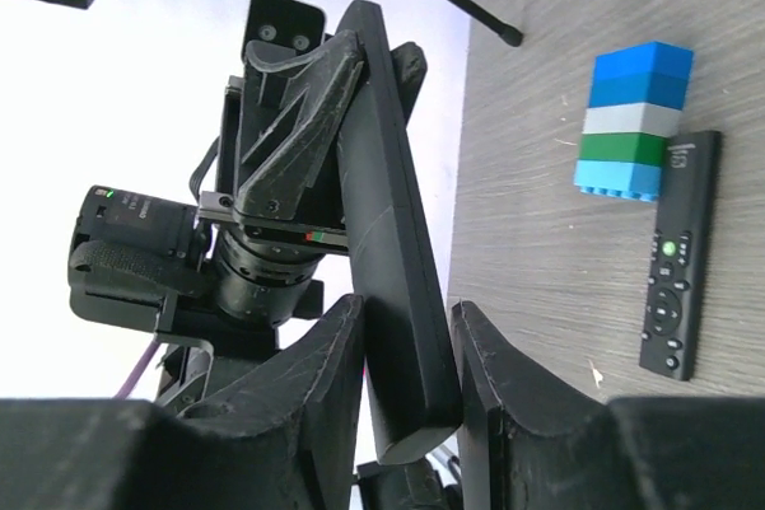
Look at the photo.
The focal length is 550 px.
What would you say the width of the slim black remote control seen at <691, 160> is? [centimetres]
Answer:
3.3
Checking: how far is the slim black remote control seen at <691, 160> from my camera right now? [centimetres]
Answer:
32.7
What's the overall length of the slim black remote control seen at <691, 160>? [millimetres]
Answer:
148
